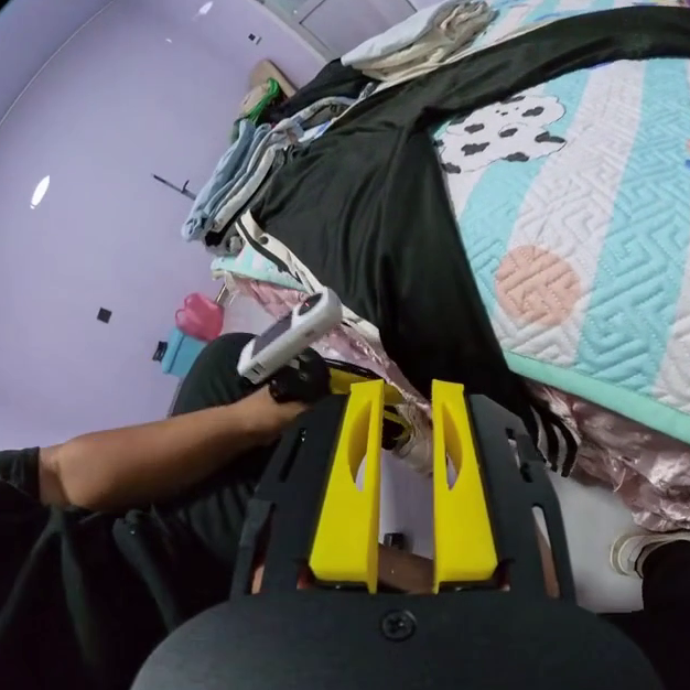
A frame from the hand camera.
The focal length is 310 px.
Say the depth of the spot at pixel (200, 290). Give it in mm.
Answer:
2753
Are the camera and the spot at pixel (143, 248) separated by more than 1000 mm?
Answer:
Yes
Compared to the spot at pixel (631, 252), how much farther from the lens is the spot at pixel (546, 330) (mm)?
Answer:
52
